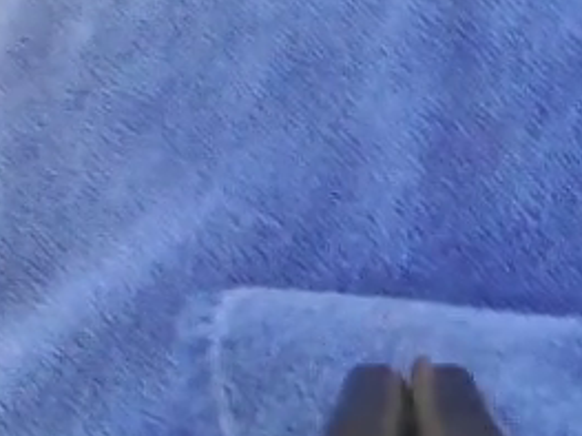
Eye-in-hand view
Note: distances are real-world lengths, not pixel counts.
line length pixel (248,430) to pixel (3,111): 90 mm.
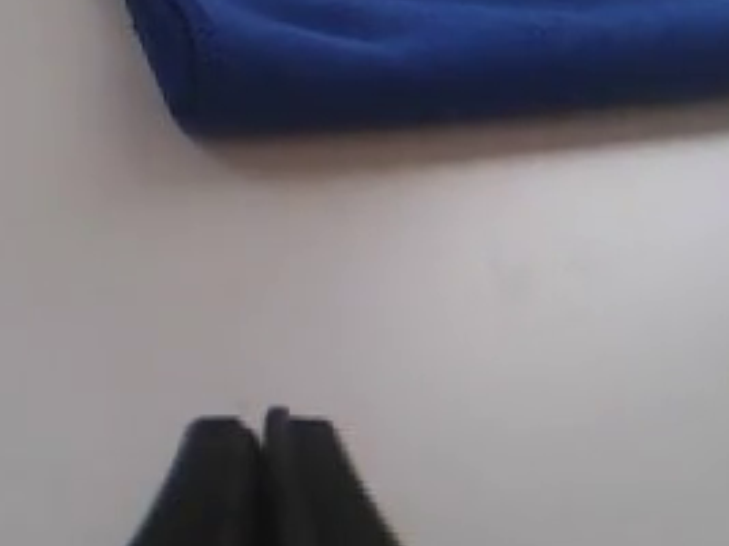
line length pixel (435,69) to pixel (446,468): 91 mm.
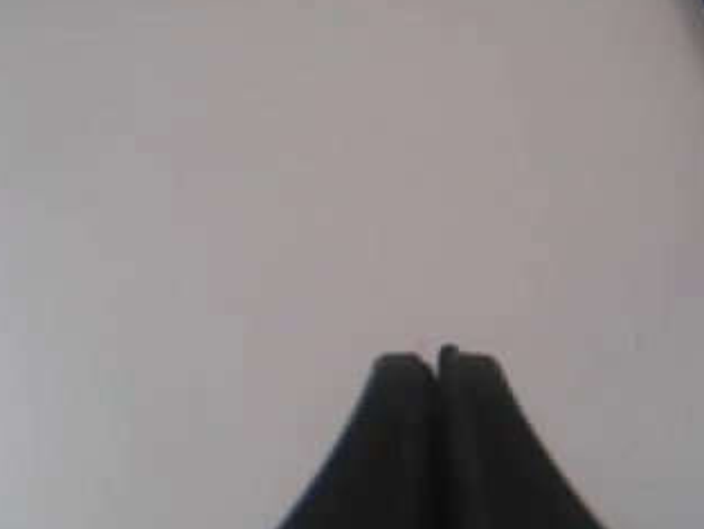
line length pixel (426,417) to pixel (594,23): 289 mm.
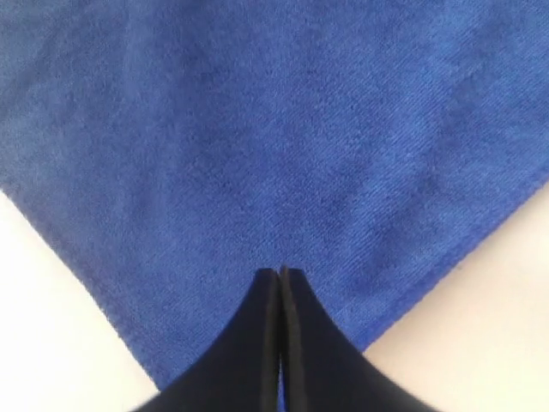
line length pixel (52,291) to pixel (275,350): 124 mm.
